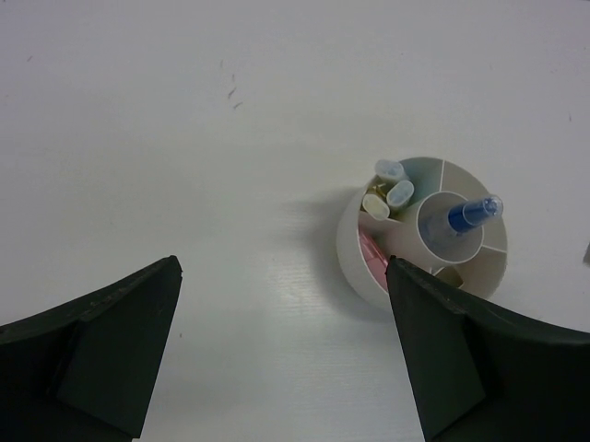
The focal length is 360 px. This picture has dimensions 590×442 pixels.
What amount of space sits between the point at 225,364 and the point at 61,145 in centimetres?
28.4

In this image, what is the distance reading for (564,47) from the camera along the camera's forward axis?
0.54 m

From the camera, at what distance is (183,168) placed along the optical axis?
0.39 m

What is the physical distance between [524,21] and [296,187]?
1.473ft

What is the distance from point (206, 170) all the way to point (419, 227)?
23.1 cm

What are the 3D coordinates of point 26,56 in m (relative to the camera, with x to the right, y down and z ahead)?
(-0.299, -0.181, 0.393)

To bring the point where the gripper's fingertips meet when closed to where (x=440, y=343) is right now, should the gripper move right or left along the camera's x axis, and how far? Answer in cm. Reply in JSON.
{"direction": "right", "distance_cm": 4.4}

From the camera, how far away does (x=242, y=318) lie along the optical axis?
0.36 meters

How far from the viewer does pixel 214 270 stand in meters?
0.37

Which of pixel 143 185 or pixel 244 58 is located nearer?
pixel 143 185

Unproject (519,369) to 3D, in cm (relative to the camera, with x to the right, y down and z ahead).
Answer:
(3.8, 2.5, 6.1)

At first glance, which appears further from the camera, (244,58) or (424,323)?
(244,58)

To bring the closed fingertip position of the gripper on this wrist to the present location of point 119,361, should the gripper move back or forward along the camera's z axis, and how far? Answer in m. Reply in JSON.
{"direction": "back", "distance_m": 0.050}

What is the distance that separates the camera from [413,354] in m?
0.12

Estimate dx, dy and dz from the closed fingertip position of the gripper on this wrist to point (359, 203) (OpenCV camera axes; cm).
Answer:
(6.1, -3.4, 17.5)

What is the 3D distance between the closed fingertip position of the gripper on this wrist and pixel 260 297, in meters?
0.23

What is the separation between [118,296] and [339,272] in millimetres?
311

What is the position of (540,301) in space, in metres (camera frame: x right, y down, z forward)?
(0.289, 0.096, 0.426)

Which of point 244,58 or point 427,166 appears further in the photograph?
point 244,58

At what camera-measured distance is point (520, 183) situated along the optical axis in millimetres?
463

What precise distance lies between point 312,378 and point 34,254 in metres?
0.30

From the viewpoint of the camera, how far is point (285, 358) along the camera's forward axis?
0.36 metres

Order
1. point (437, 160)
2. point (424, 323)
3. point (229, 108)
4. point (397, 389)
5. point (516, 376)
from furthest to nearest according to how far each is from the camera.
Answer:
point (229, 108), point (397, 389), point (437, 160), point (424, 323), point (516, 376)

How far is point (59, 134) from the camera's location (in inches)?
14.88

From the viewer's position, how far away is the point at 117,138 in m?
0.39

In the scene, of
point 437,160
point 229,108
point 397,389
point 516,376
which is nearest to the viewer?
point 516,376

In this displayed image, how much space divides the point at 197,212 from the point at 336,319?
0.19m
